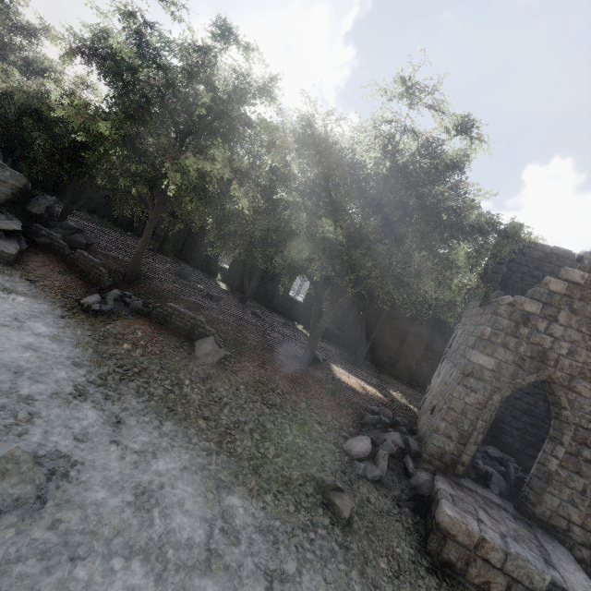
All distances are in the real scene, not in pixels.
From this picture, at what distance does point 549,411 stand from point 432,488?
833 cm

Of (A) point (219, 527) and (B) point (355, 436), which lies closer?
(A) point (219, 527)

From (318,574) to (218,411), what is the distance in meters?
4.63

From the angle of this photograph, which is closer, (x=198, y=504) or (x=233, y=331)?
(x=198, y=504)

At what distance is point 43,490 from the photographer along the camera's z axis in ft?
17.9

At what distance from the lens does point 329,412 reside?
36.4 feet

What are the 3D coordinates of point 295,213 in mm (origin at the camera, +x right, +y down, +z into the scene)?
(17, -3001, 10852)

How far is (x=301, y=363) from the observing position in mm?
13977

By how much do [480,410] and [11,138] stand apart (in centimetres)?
2658

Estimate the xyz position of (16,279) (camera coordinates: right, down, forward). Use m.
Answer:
(-10.69, -0.62, 11.31)

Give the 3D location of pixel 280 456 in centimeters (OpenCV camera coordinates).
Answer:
(-43, 455, 834)

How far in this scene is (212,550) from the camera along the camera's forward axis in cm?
559

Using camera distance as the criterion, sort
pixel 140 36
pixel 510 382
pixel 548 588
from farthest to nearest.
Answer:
1. pixel 140 36
2. pixel 510 382
3. pixel 548 588

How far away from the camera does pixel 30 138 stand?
664 inches

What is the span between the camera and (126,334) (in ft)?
35.2

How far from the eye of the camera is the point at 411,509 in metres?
8.48

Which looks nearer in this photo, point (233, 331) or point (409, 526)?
point (409, 526)

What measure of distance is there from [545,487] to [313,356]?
8.89m

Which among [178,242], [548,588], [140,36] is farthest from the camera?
[178,242]

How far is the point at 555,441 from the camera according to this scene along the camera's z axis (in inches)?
335

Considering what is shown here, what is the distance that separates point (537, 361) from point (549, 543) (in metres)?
4.72

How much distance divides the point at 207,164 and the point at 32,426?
904 cm

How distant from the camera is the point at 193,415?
8.49 meters
